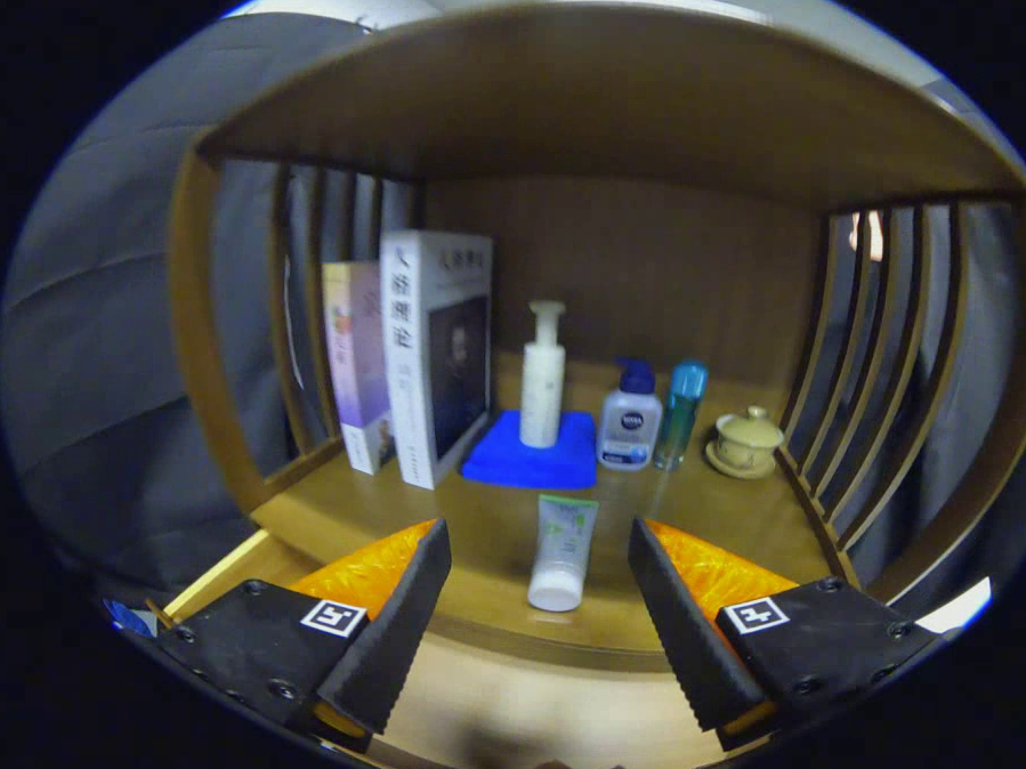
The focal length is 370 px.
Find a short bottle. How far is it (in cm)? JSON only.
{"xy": [631, 414], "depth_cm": 35.7}
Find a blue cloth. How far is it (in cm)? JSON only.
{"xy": [530, 464], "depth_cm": 36.0}
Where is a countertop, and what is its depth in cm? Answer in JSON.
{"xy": [492, 531], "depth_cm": 29.6}
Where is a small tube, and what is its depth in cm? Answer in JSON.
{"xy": [562, 552], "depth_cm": 21.9}
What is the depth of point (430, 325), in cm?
31.4
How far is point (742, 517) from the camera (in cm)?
30.5
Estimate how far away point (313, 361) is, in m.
0.35
